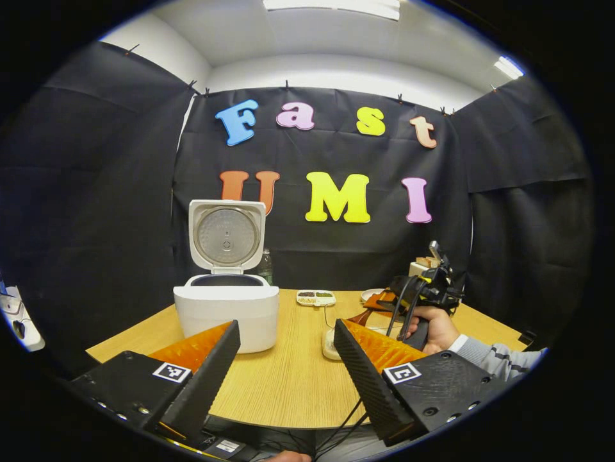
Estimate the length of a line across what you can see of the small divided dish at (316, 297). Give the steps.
Actual size ≈ 15.4 cm
Edges: (296, 298), (336, 298)
Apparent size = 336 − 296 = 40 px
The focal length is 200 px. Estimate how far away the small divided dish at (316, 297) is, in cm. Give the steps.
Depth = focal length × actual size ÷ apparent size = 200 × 15.4 ÷ 40 = 77.0 cm
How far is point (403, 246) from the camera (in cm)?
96.6
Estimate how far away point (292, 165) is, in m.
1.002
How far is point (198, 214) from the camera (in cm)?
53.2
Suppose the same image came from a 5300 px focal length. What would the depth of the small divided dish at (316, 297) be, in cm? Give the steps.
Depth = focal length × actual size ÷ apparent size = 5300 × 15.4 ÷ 40 = 2040.5 cm
